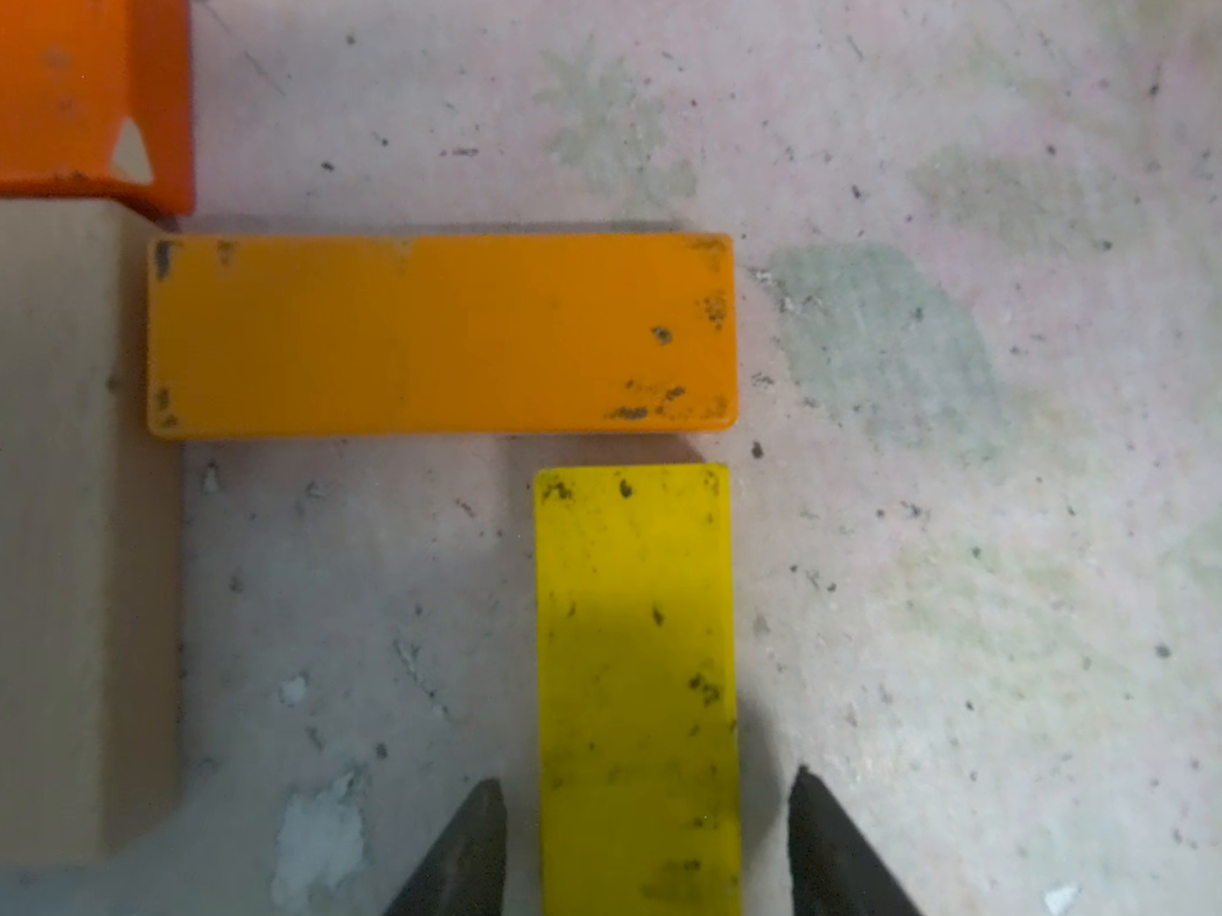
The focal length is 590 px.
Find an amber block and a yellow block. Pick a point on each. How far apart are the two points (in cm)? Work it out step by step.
Amber block: at (441, 337), depth ≈ 8.6 cm
Yellow block: at (635, 663), depth ≈ 8.4 cm
Gap across the image ≈ 5.2 cm
Depth gap = 8.6 − 8.4 = 0.2 cm
Distance = √(gap across the image² + depth gap²) = √(5.2² + 0.2²) = 5.2 cm
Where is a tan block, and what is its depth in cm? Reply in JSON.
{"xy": [18, 528], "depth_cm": 8.1}
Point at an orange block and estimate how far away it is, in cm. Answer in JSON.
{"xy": [42, 43], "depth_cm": 8.4}
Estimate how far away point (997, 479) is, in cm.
10.3
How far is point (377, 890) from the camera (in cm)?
9.4
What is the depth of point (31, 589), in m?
0.081
